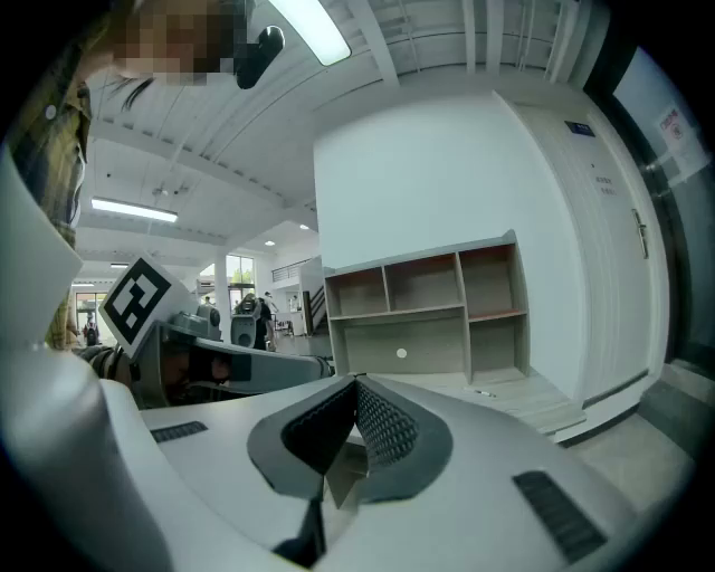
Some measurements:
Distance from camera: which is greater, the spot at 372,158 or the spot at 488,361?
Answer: The spot at 372,158.
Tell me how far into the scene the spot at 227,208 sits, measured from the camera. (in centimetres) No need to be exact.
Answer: Approx. 215 cm.
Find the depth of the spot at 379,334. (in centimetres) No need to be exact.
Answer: Approx. 88 cm.
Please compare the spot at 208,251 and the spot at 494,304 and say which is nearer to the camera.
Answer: The spot at 494,304.
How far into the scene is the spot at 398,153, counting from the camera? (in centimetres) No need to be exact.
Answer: Approx. 84 cm.
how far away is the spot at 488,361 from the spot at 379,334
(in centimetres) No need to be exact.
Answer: Approx. 57 cm.
